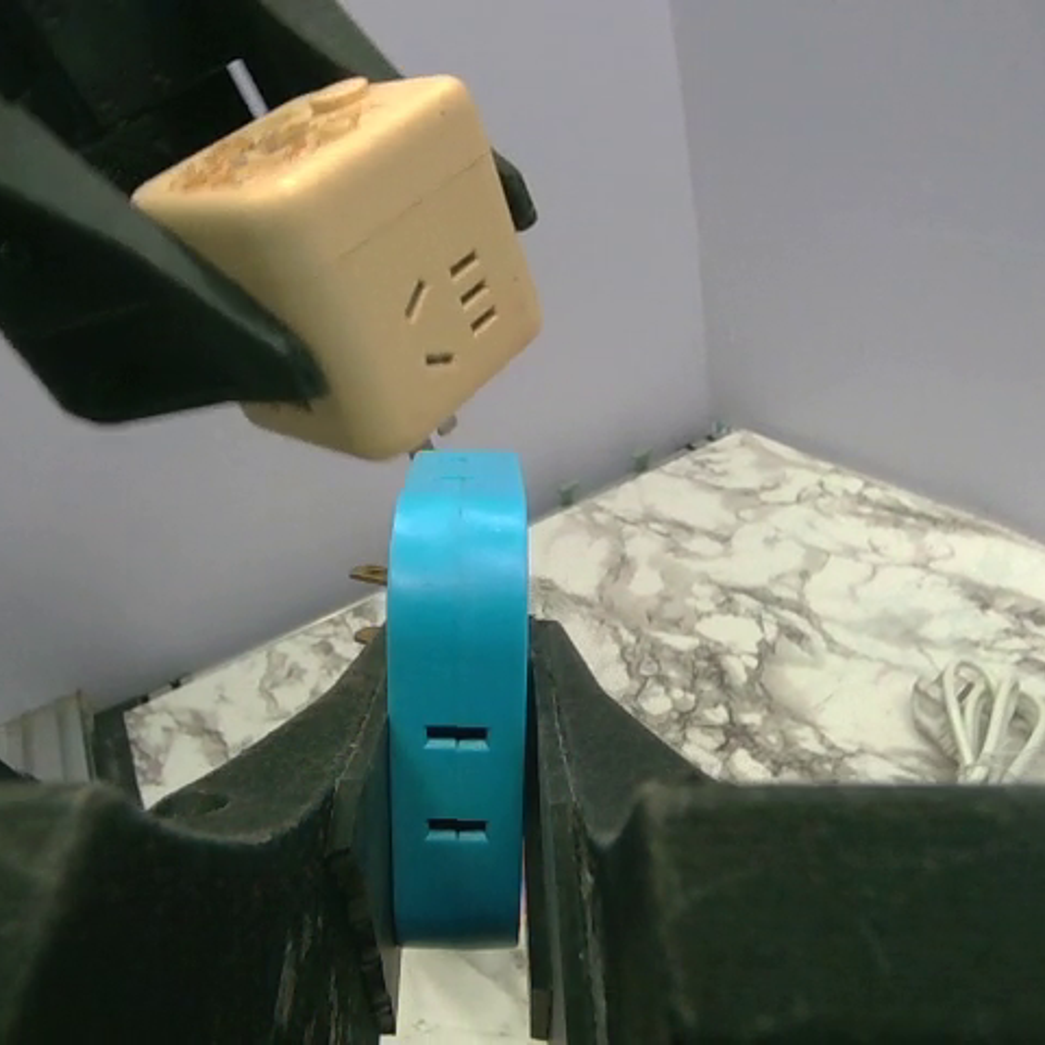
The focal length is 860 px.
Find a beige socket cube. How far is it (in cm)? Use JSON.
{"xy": [351, 207], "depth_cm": 14.8}
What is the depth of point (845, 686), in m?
0.607
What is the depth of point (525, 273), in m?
0.184
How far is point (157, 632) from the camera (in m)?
0.791
